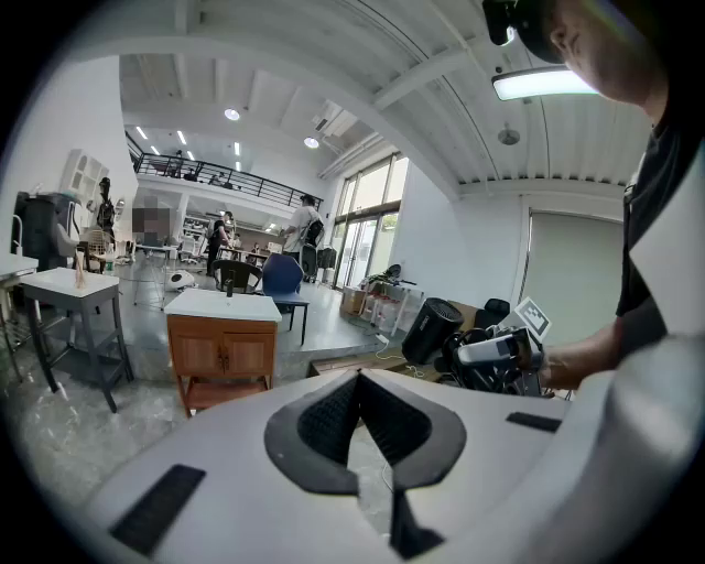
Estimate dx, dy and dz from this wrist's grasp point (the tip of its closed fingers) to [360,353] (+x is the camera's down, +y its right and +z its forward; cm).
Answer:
(75.0, 5.5, 172.8)

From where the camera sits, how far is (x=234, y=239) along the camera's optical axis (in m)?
5.696

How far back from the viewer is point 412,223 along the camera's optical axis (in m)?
3.085

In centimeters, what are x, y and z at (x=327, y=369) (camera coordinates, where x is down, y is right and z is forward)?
(77.7, -24.8, 139.3)

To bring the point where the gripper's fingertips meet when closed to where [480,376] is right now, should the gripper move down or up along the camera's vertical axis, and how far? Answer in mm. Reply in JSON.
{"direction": "down", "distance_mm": 71}

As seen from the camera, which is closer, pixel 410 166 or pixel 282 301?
pixel 282 301

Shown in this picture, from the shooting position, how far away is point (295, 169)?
19.412 ft

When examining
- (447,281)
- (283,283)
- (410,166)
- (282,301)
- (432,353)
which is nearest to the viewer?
(432,353)

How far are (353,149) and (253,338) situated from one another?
600.5 centimetres

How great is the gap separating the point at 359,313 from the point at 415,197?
8.526 feet

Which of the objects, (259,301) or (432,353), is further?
(259,301)

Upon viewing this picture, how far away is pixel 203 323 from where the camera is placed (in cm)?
63.6

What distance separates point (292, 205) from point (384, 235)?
4.468 m

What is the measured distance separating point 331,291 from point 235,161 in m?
7.201

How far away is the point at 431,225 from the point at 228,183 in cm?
723.6

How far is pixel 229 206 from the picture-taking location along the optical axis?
5386 millimetres

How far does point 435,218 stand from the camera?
2.692 m

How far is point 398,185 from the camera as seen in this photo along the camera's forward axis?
3.957 meters

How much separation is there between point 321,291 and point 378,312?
7.939 feet

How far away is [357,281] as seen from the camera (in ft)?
15.874

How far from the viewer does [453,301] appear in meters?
2.324

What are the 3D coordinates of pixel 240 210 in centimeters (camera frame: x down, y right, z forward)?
(-303.4, -477.1, 581.4)

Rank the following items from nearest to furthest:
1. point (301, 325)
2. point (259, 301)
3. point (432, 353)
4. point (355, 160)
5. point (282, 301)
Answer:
1. point (432, 353)
2. point (259, 301)
3. point (282, 301)
4. point (301, 325)
5. point (355, 160)

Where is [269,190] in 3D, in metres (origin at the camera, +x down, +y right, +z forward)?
(-3.719, -3.405, 5.666)

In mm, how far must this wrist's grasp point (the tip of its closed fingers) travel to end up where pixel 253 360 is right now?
993

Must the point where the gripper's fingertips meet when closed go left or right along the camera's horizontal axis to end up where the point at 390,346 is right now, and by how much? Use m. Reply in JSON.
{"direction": "right", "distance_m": 0.451}
